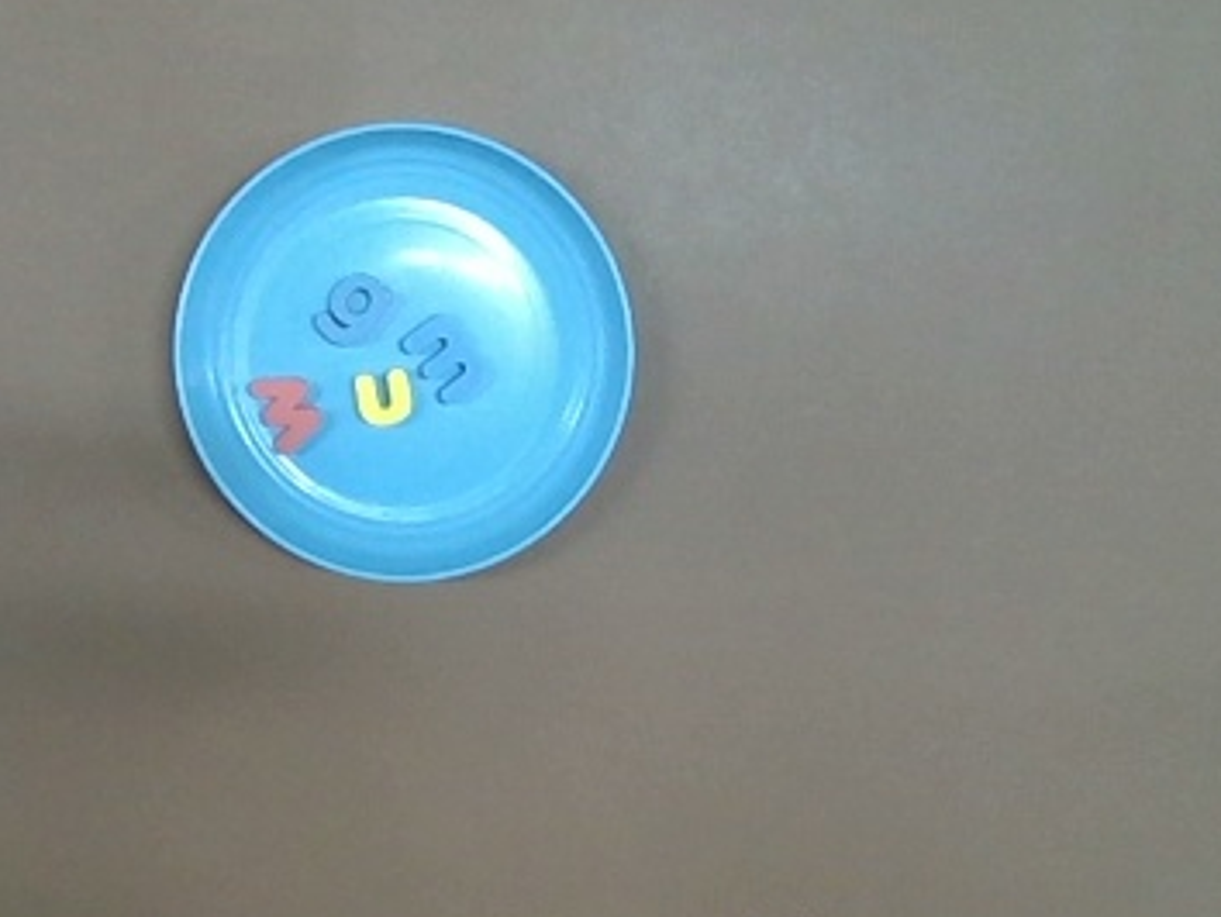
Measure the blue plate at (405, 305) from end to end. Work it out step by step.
Actual span: about 19.7 cm
Endpoints: (405, 125), (405, 580)
Apparent span = 580 - 125 = 455 px
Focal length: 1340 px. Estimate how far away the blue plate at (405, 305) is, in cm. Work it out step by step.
Distance = focal length * actual span / apparent span = 1340 * 19.7 / 455 = 58.0 cm
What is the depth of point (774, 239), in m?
0.59
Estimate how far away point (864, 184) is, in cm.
58.8
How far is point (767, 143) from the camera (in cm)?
58.6
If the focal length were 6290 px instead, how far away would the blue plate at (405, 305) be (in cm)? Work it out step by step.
Distance = focal length * actual span / apparent span = 6290 * 19.7 / 455 = 272.3 cm
